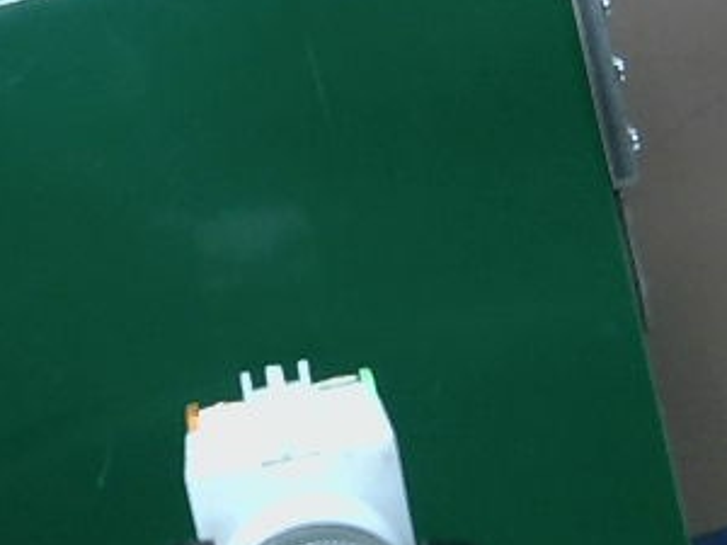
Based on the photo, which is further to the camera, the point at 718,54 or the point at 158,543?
the point at 718,54

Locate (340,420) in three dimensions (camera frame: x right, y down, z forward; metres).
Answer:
(-0.004, 0.024, 0.184)

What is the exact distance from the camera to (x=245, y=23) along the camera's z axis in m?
0.213

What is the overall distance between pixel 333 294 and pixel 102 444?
0.057m

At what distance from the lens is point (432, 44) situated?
0.219 metres

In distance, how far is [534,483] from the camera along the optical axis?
245 mm

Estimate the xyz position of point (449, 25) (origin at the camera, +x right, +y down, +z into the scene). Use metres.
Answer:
(0.017, -0.048, 0.219)

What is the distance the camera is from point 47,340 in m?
0.224

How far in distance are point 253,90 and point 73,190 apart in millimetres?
41

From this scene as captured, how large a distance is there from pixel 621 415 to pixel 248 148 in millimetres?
96

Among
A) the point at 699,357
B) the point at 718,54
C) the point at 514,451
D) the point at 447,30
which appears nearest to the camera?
the point at 447,30

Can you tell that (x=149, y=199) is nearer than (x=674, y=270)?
Yes

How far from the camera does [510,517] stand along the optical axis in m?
0.246

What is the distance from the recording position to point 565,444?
243 mm

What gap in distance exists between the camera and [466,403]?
238mm

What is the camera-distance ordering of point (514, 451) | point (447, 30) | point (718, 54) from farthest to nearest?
point (718, 54) > point (514, 451) > point (447, 30)

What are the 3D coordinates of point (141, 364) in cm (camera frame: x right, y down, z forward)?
(-4.5, 1.9, 22.8)

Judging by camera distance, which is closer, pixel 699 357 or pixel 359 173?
pixel 359 173

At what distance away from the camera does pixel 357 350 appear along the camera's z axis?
23.3 cm

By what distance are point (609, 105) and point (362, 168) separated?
50 millimetres

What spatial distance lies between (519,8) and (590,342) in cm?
7.0

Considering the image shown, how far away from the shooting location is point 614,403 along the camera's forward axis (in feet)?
0.795

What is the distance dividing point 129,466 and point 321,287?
0.180 feet
